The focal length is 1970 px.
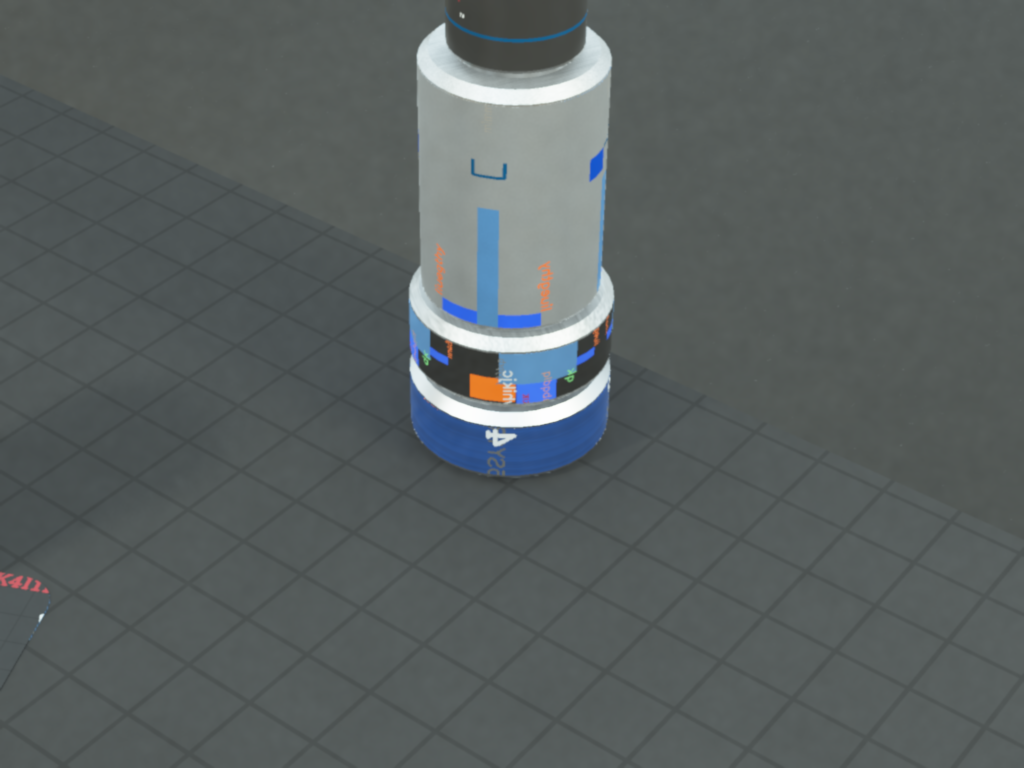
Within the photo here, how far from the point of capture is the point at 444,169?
2.459 ft

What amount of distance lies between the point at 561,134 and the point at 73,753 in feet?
0.939

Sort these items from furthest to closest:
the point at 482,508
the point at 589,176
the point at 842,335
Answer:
the point at 842,335 > the point at 482,508 > the point at 589,176

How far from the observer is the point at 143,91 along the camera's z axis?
273.1cm

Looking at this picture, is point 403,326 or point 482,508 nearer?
point 482,508

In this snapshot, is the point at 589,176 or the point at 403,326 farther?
the point at 403,326

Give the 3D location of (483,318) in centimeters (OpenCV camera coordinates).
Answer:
(-1.1, -2.6, 78.1)

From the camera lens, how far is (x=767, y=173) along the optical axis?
2.581m

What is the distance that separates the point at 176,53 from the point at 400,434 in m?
2.079

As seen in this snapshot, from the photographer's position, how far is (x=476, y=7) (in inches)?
27.97

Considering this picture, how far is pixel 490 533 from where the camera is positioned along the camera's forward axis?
2.617 ft

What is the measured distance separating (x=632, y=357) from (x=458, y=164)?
1525 millimetres

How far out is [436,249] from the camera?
0.777 m

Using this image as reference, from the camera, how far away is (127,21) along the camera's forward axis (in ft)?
9.496

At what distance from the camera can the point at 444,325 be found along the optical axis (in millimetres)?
793

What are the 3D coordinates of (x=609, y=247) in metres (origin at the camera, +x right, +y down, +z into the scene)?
(0.121, -0.169, 2.438)

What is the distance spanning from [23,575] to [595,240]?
0.857 ft

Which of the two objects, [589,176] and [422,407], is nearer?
[589,176]

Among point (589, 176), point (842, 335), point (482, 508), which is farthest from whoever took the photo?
point (842, 335)

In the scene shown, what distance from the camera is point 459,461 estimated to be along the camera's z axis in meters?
0.821

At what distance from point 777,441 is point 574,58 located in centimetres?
20.7

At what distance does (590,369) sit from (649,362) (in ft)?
4.753

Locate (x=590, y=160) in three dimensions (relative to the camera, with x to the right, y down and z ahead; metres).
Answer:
(0.030, -0.085, 0.752)
